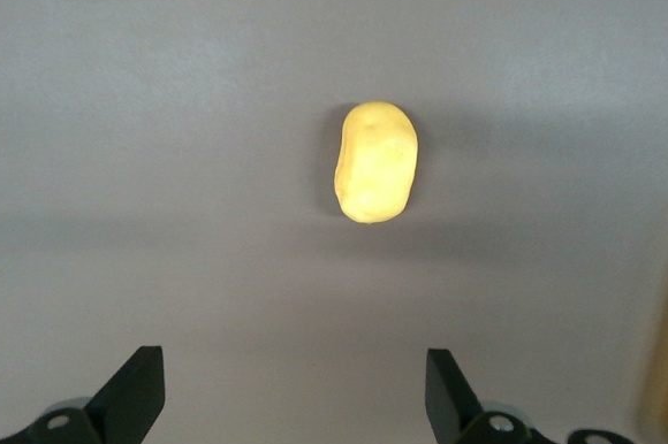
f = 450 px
**For the potato @ (378,160), what's the left/right correction for the gripper?**
48 mm right.

**To point directly at the potato @ (378,160), which way does the arm need to shift in the wrist camera view, upward or downward?**
Up.

**What distance along the pointing axis separates the jaws from the potato @ (378,160)?**
156 mm.

